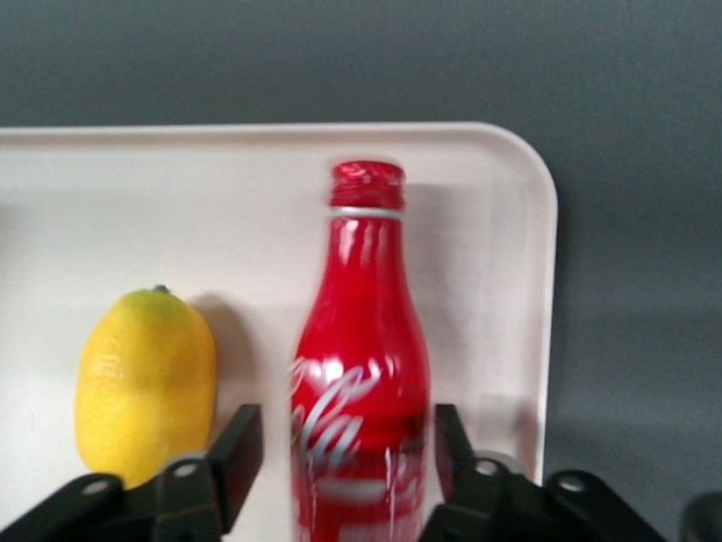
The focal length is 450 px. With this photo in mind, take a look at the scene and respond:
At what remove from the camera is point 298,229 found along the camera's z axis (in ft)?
0.69

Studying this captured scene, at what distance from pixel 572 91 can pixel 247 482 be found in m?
0.20

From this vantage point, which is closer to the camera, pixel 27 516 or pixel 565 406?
pixel 27 516

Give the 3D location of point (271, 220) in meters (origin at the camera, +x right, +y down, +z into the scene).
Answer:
(-0.042, -0.024, 0.214)

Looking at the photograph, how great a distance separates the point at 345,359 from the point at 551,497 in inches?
2.81

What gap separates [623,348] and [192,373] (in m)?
0.18

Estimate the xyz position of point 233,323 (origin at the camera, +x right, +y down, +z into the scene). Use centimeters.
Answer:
(-6.1, 2.5, 21.6)

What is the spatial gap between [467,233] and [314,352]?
8.9cm

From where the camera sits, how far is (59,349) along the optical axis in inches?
9.27

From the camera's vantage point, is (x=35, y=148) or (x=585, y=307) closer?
(x=585, y=307)

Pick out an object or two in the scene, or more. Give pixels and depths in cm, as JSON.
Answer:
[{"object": "tray", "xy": [226, 189], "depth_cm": 21.9}, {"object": "coke bottle", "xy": [364, 375], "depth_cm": 14.4}]

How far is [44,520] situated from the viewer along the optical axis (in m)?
0.09

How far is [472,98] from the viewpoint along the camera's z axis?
0.20m

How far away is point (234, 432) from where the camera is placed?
12.7 centimetres

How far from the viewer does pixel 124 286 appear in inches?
9.01

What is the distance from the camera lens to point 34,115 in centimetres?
24.4

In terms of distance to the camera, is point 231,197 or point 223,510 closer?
point 223,510

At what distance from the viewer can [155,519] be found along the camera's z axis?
0.08 metres
